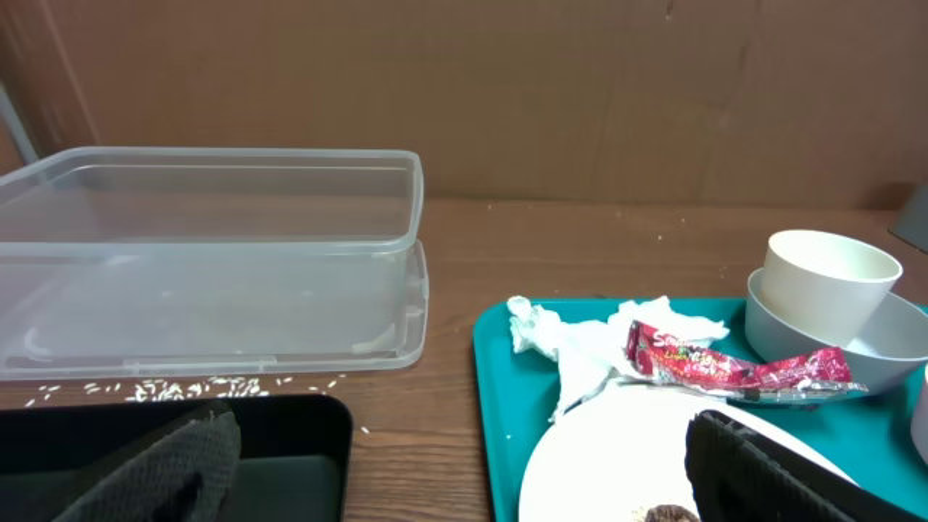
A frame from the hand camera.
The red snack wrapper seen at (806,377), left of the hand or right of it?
right
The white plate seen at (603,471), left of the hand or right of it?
right
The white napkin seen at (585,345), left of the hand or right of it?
right
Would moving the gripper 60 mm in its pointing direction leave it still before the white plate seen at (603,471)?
yep
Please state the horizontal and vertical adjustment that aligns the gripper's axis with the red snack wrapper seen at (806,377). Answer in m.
right: 0.213 m and down: 0.120 m
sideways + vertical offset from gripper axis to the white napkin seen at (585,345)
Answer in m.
right: 0.087 m and down: 0.133 m
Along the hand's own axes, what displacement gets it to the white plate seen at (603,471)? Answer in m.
right: 0.079 m, down: 0.151 m and forward: 0.116 m
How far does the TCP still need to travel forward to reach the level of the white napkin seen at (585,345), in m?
0.210 m
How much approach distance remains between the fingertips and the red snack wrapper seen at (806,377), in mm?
159 mm
